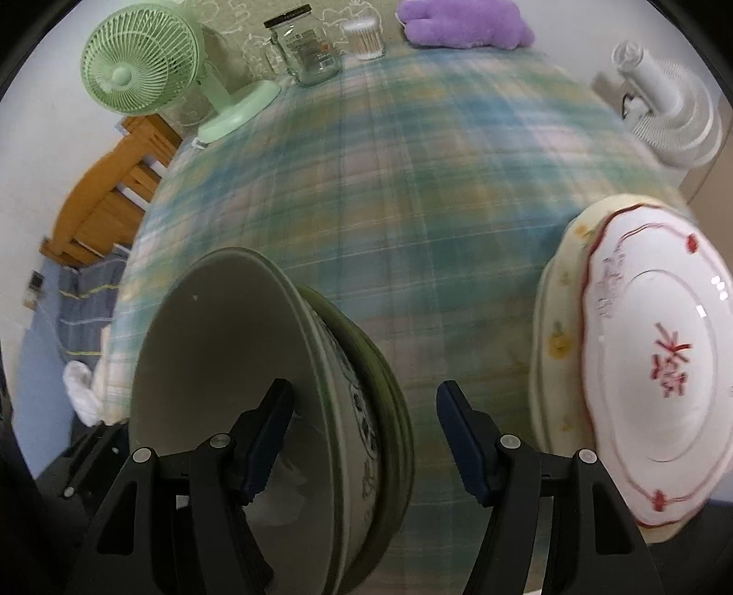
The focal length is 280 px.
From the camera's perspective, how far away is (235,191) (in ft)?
0.878

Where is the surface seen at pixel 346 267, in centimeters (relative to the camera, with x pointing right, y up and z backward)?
(-1.2, 3.1, -19.2)

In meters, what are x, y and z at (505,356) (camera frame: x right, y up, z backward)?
(0.080, -0.024, -0.144)

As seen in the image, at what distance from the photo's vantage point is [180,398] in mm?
114

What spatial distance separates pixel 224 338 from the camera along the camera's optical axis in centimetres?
11.7

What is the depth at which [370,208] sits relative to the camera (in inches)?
8.04

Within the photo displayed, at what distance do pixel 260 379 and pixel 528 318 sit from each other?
14.9cm

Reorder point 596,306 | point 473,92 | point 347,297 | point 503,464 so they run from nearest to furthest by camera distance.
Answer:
point 503,464
point 596,306
point 347,297
point 473,92

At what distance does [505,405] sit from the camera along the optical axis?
0.136 metres

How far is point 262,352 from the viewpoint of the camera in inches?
4.63

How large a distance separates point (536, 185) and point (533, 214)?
3.2 centimetres

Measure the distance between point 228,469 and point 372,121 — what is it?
309 mm

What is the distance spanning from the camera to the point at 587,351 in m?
0.088

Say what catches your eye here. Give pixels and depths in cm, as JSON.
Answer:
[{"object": "plaid tablecloth", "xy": [412, 182], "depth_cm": 20.3}]

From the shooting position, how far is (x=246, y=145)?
0.994ft

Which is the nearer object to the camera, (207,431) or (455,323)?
(207,431)

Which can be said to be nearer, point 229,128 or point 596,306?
point 596,306

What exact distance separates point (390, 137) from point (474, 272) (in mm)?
159
